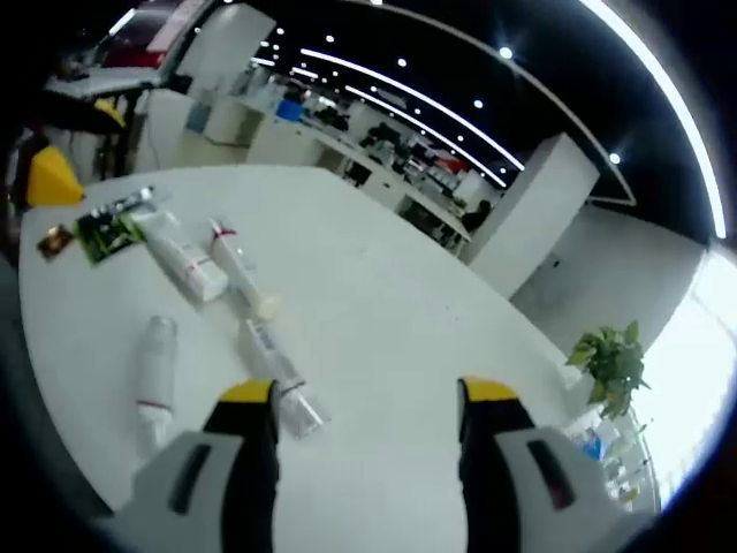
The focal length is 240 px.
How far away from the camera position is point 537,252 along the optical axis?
2231 millimetres

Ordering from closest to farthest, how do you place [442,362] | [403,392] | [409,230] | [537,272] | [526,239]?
[403,392]
[442,362]
[409,230]
[526,239]
[537,272]

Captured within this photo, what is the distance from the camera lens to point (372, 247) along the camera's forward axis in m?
0.600

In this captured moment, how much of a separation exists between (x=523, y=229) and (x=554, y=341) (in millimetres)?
1295

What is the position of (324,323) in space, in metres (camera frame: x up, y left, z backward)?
(-0.062, 0.058, -0.306)

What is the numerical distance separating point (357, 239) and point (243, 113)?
3.569 m

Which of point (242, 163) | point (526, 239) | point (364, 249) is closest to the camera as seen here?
point (364, 249)

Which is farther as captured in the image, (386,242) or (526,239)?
(526,239)

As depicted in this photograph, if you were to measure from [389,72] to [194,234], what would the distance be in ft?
17.754

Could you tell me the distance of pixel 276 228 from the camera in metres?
0.421

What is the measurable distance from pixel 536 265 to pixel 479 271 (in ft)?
2.329

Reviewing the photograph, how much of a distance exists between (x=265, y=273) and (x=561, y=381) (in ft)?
3.425

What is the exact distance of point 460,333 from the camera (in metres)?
0.492

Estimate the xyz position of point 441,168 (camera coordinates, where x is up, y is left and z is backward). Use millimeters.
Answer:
(2419, -1649, -4932)

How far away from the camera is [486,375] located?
1.364ft

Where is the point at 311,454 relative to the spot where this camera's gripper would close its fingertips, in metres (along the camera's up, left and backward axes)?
(-0.100, 0.061, -0.035)

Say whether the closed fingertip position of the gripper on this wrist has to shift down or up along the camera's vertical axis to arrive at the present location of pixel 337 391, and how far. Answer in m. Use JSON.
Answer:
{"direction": "down", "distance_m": 0.068}

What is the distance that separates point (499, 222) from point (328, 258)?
8.254 feet

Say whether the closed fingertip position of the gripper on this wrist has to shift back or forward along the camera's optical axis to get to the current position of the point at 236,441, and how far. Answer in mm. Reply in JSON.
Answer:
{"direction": "back", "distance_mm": 73}

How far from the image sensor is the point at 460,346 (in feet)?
1.473

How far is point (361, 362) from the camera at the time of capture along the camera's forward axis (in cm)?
28.6

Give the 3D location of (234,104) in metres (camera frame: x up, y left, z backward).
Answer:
(2.431, 1.913, -2.379)

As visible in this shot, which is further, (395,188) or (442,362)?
(395,188)

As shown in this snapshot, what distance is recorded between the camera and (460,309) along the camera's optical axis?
599 mm

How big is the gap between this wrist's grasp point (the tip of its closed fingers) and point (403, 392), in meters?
0.182

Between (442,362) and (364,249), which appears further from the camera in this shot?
(364,249)

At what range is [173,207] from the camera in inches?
11.35
